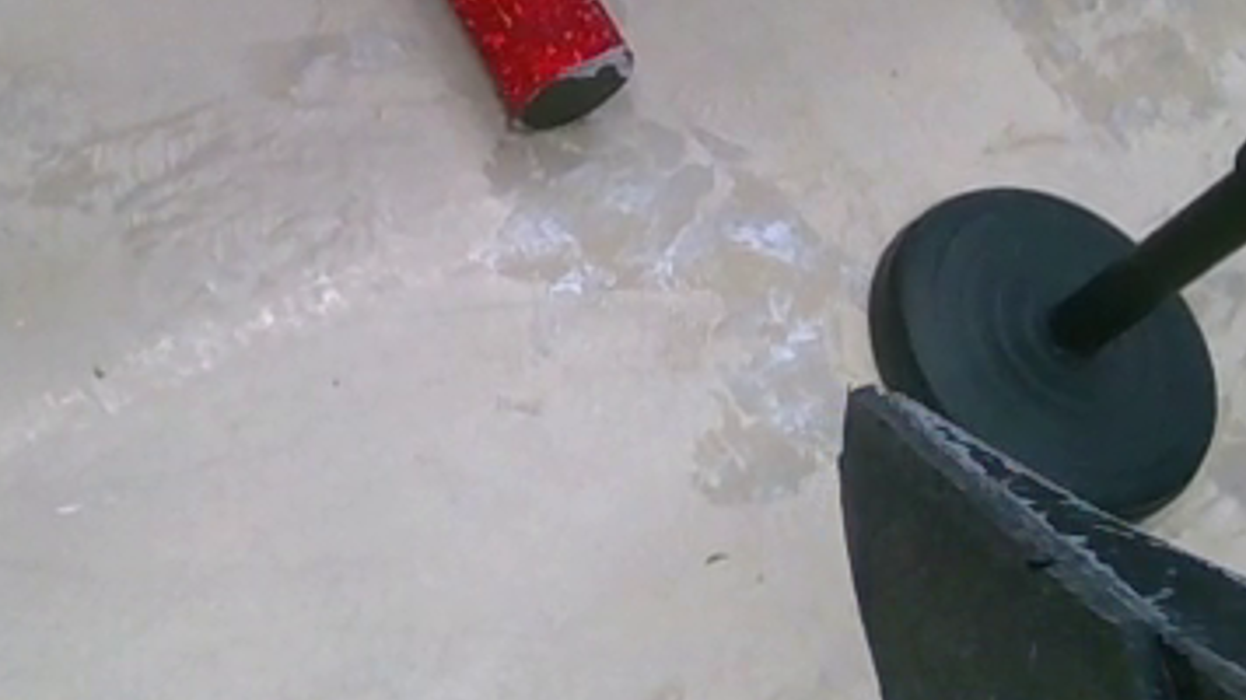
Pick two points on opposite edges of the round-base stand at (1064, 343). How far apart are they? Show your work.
Real span ~ 10.8 cm
Endpoints: (894, 245), (1212, 429)
Span in the image = sqrt((1212 - 894)**2 + (429 - 245)**2) = 367 px
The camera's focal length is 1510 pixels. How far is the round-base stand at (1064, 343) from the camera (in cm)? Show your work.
Distance = focal length * real span / span in the image = 1510 * 10.8 / 367 = 44.4 cm
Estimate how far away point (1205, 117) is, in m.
0.538
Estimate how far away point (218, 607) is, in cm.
35.8
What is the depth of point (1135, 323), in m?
0.455
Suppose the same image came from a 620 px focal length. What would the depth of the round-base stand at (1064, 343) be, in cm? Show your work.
Distance = focal length * real span / span in the image = 620 * 10.8 / 367 = 18.2 cm
